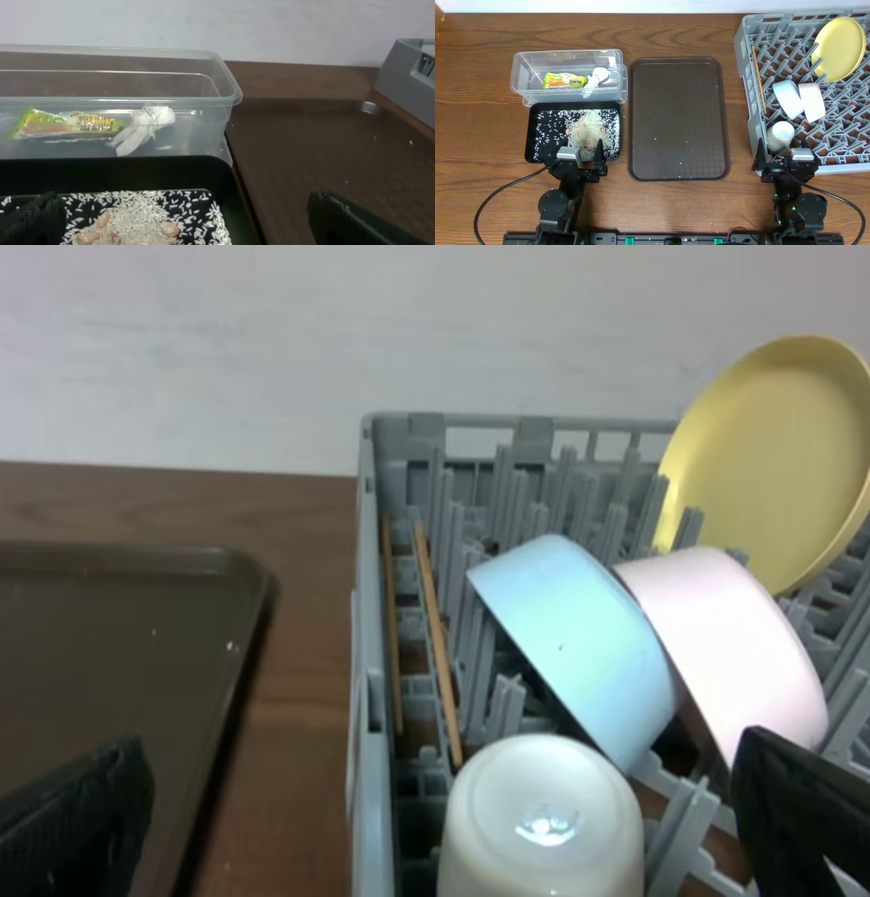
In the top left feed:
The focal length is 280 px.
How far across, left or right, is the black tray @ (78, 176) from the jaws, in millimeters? left 105
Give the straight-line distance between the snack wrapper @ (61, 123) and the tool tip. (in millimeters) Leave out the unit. 209
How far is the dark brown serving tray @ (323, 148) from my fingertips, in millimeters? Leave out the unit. 342
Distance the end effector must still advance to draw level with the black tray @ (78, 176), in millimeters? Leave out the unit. 148
